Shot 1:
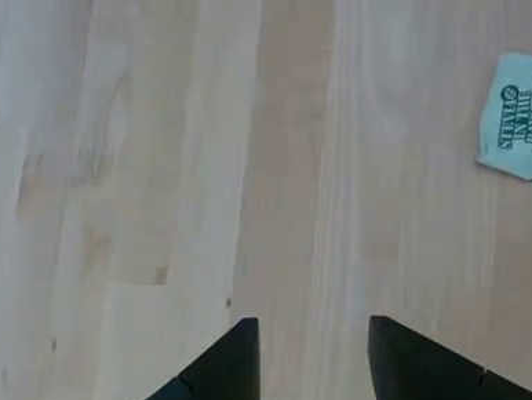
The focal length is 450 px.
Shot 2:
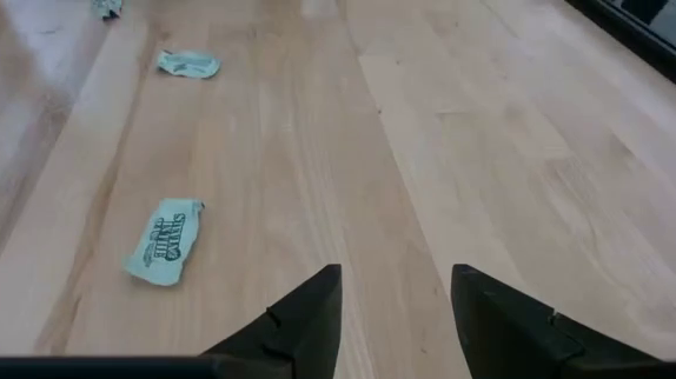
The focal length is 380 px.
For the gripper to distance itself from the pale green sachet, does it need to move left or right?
Right.
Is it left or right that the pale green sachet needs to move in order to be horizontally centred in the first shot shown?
Left.
